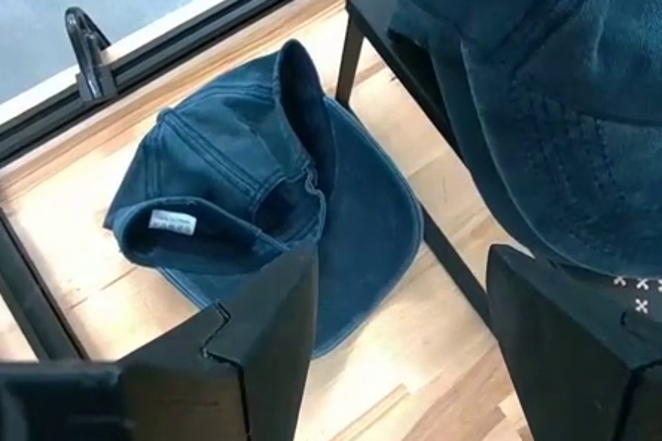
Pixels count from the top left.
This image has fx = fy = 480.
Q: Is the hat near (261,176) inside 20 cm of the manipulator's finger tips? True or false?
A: false
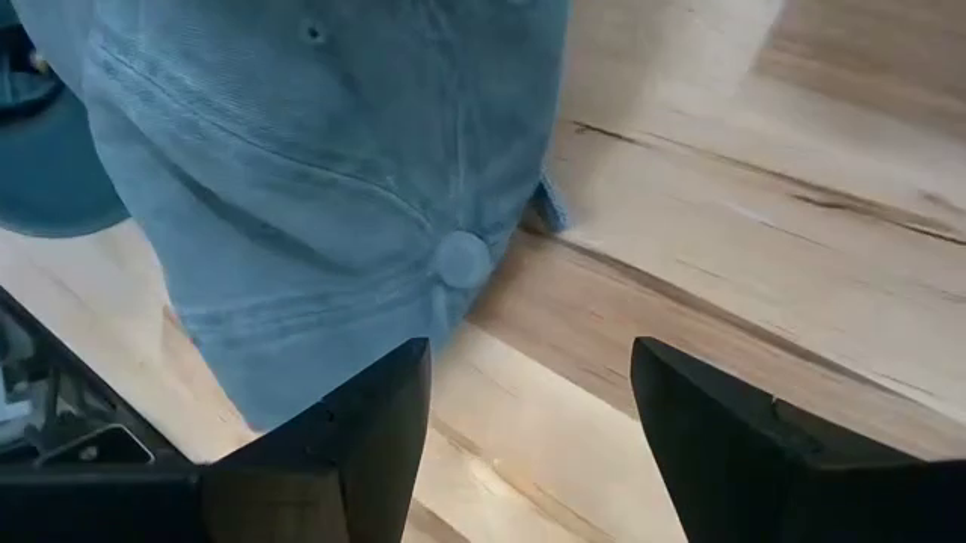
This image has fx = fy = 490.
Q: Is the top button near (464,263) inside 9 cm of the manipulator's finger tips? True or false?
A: true
